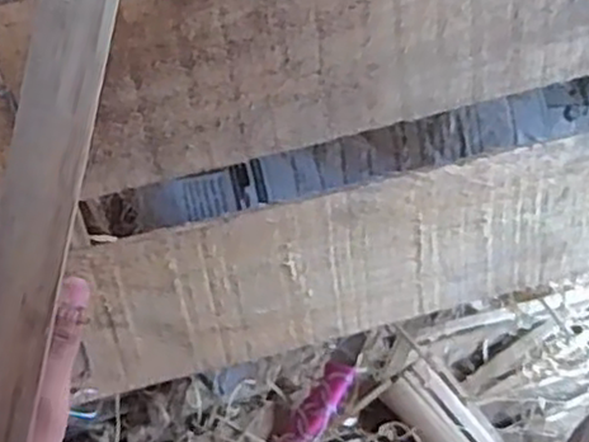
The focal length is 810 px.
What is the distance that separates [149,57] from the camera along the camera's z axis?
32.1 cm

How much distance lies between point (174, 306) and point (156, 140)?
0.094 m

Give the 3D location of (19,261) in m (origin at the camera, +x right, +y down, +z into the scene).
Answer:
(-0.086, 0.013, 0.247)

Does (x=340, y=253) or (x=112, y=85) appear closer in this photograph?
(x=112, y=85)

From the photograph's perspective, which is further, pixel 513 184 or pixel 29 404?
pixel 513 184

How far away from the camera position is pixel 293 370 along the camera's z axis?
25.61 inches

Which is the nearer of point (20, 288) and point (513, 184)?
point (20, 288)

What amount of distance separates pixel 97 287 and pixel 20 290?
0.431ft

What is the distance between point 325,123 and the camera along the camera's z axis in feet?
1.192

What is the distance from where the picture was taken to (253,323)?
0.420 metres

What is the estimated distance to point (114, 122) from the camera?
0.333 m

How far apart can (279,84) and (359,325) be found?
0.152 metres

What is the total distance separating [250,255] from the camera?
15.54 inches

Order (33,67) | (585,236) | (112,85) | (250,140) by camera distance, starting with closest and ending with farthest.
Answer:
(33,67)
(112,85)
(250,140)
(585,236)

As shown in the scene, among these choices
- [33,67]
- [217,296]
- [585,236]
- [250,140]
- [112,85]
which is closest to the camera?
[33,67]

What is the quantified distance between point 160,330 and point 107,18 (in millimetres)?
202

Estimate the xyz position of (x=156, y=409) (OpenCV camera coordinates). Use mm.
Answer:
(-107, 144, 627)

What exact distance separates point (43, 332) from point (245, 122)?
139mm

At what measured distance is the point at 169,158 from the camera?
0.351 meters

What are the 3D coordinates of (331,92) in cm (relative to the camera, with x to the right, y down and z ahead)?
(1.6, -5.6, 35.6)

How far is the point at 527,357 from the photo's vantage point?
2.208ft

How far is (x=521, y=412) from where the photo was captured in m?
0.671

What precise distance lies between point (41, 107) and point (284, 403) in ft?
1.471
